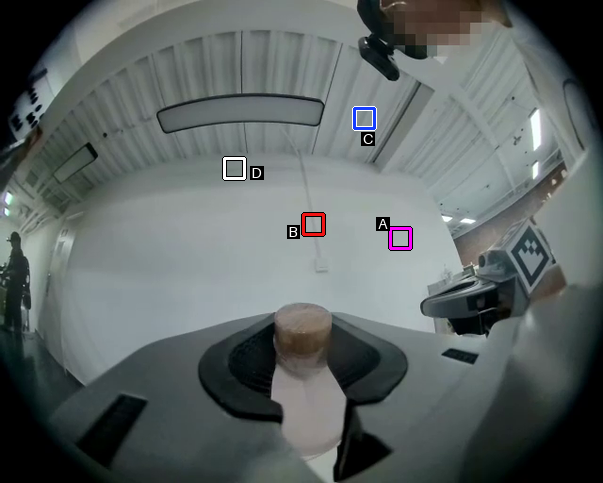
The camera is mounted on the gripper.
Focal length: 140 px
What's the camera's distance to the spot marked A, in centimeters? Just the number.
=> 120.7
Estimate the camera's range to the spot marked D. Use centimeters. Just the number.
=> 123.9
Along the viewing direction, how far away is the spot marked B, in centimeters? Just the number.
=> 109.5
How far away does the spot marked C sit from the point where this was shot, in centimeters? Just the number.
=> 112.3
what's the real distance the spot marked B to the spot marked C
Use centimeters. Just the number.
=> 127.4
